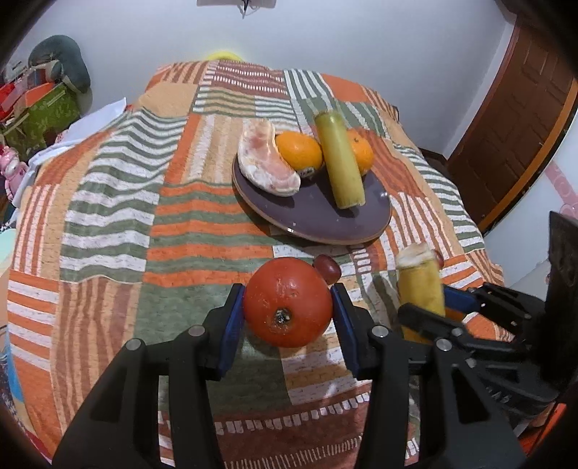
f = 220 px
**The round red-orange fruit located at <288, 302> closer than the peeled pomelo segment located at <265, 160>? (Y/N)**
Y.

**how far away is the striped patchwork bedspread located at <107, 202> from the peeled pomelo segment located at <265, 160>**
17.8 cm.

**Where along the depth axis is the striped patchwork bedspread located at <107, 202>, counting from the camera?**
17.5 cm.

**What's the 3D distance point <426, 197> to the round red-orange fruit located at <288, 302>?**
32.6 cm.

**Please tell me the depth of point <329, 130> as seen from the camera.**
21.9 cm.

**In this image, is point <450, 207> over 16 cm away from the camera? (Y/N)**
Y.

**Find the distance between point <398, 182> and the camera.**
30.9 cm.

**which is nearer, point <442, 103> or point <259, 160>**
Point <259, 160>.

